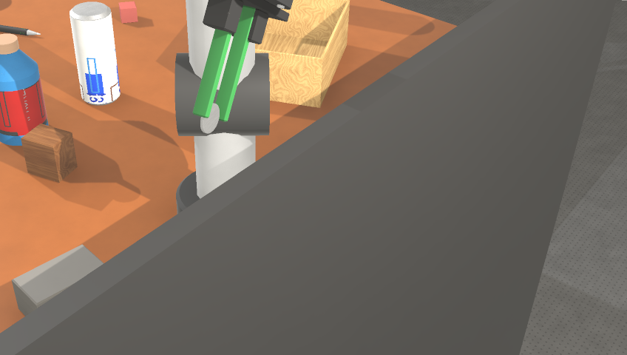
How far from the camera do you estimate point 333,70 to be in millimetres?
1215

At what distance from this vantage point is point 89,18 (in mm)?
1055

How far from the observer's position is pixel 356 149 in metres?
0.706

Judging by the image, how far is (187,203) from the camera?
0.908m

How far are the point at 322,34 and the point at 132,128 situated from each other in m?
0.374

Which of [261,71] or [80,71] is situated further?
[80,71]

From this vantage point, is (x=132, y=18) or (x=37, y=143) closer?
(x=37, y=143)

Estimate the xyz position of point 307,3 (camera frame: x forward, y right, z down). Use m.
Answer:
(1.284, -0.010, -0.274)

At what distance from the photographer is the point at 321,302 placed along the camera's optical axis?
77.1 cm

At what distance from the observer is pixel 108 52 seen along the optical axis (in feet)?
3.586

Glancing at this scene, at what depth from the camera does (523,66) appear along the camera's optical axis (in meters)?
0.985

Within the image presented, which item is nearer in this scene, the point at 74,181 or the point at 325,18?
the point at 74,181

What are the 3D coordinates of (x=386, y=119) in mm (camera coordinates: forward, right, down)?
(732, 65, -52)

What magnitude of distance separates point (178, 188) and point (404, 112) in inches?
11.93

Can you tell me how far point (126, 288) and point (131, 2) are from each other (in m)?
0.924

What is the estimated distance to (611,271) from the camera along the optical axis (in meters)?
2.185

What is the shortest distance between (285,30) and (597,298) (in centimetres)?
122.7
